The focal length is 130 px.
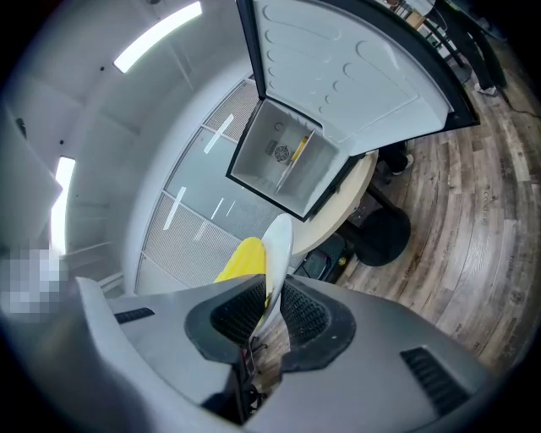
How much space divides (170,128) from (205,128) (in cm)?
69.0

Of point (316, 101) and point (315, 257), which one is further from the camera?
point (315, 257)

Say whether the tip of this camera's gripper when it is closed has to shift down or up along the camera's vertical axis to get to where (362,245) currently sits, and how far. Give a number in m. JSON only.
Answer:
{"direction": "down", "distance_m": 0.150}

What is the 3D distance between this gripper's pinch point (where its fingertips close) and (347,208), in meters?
0.384

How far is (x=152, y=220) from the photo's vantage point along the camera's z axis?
1.546 metres

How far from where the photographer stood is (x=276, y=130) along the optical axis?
24.56 inches

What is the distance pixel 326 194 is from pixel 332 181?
0.065 metres

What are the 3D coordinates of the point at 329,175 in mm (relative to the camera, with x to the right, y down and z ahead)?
(262, -174, 540)

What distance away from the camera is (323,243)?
1355mm

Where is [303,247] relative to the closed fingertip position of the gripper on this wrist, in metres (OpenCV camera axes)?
(0.146, 0.093, 0.427)

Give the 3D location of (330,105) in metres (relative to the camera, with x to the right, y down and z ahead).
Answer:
(0.160, -0.297, 0.270)

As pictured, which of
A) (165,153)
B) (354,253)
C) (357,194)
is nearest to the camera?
(357,194)

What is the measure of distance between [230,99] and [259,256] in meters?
2.345

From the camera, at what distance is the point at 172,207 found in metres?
1.548

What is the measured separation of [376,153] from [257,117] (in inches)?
18.99

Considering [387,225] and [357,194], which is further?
[387,225]

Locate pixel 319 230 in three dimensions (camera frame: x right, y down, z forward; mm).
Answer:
(190, 67, 492)

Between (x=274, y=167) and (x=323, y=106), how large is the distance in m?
0.448

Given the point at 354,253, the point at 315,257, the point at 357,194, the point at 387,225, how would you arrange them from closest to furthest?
the point at 357,194
the point at 387,225
the point at 354,253
the point at 315,257

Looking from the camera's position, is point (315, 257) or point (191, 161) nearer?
point (315, 257)

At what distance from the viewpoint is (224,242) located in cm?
159.0

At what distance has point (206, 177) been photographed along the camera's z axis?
1.551m

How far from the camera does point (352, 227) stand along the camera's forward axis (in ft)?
2.318

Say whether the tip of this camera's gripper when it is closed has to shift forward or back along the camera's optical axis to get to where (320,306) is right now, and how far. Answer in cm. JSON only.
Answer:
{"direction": "back", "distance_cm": 4.7}

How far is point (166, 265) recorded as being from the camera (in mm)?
1577

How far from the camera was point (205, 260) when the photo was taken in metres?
1.593

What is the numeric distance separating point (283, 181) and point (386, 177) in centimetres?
120.2
